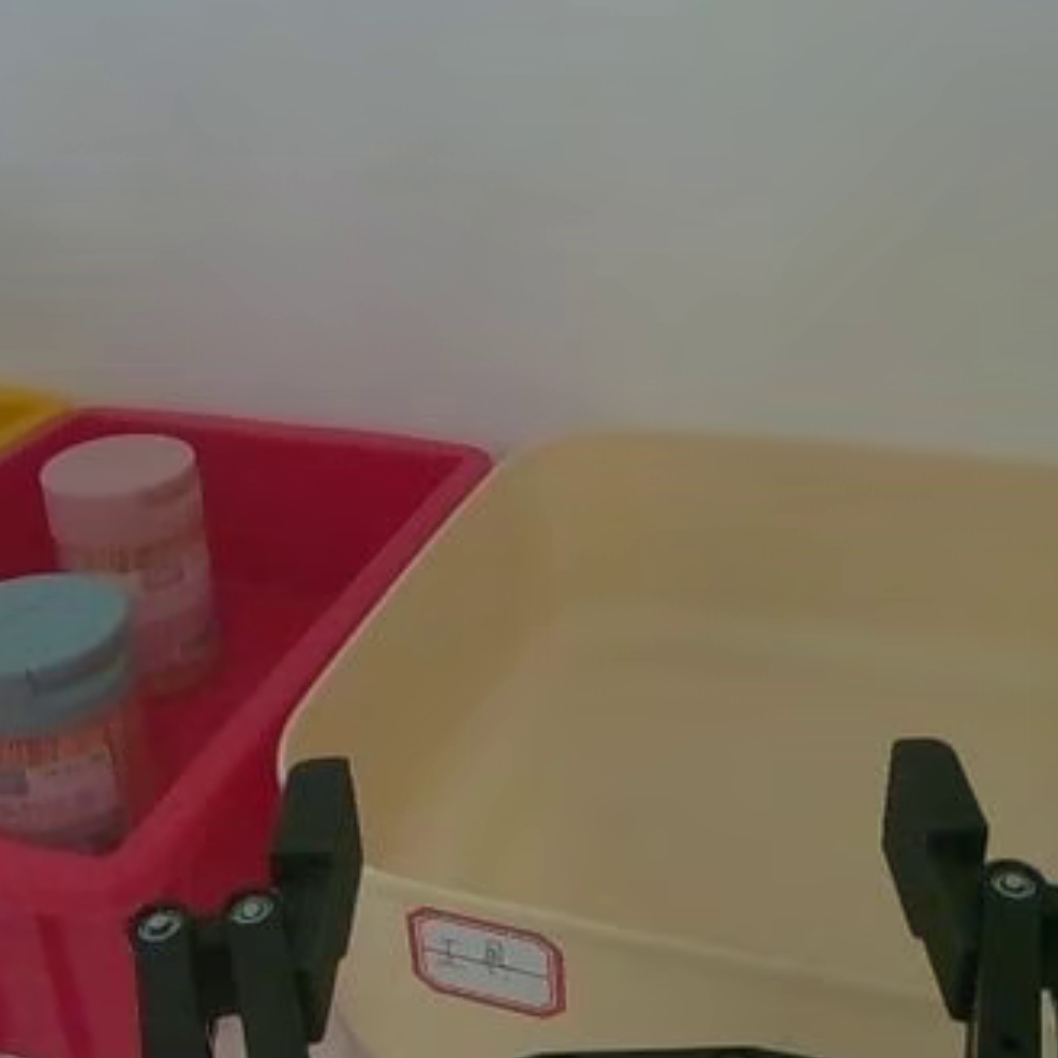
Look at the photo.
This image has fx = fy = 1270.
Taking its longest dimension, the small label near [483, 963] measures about 3.0 centimeters.
